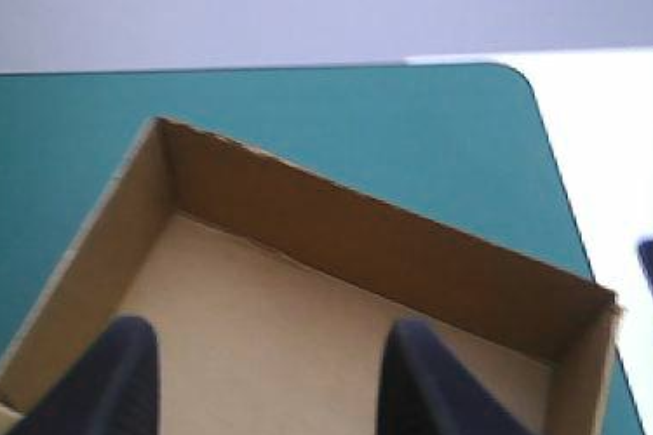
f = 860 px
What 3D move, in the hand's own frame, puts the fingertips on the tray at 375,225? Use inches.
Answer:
2.7 inches right, then 5.9 inches down, then 14.4 inches forward.
